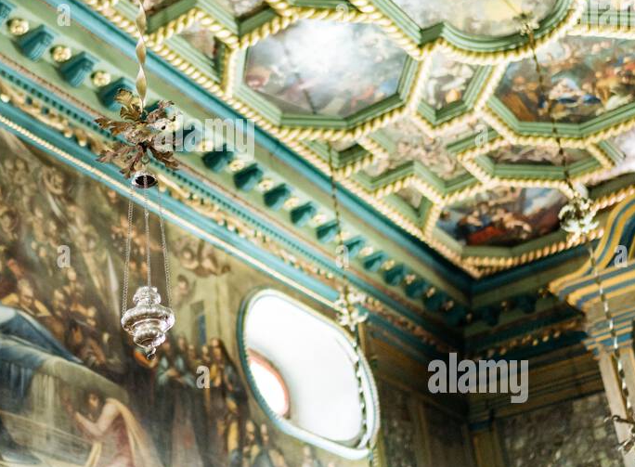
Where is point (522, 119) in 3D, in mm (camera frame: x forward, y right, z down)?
(13923, 2356, -1326)

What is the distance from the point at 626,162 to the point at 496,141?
1960 millimetres

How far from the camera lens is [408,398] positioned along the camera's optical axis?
49.9ft

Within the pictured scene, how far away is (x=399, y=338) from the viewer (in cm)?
1562

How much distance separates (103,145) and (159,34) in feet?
4.03

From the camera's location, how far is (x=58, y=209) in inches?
419

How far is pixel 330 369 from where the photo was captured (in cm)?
1422

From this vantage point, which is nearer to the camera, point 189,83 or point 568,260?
point 189,83

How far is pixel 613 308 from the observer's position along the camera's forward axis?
47.8 feet

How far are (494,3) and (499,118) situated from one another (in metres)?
1.89

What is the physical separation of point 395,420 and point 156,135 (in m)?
10.1

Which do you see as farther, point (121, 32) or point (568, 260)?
point (568, 260)

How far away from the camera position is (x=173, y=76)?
39.9 feet

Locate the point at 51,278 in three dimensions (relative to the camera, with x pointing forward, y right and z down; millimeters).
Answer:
(10228, -2325, 394)

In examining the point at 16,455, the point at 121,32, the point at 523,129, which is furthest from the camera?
the point at 523,129

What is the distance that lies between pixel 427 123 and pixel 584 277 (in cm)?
298

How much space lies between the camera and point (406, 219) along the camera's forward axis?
15.0 m

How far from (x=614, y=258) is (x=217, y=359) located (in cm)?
535

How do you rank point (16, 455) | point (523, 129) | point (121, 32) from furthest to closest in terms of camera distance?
point (523, 129), point (121, 32), point (16, 455)

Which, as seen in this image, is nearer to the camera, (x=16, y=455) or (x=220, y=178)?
(x=16, y=455)

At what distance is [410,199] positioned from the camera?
593 inches

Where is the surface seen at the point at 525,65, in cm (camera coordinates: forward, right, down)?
(1306, 225, -183)

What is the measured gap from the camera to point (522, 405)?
16185mm
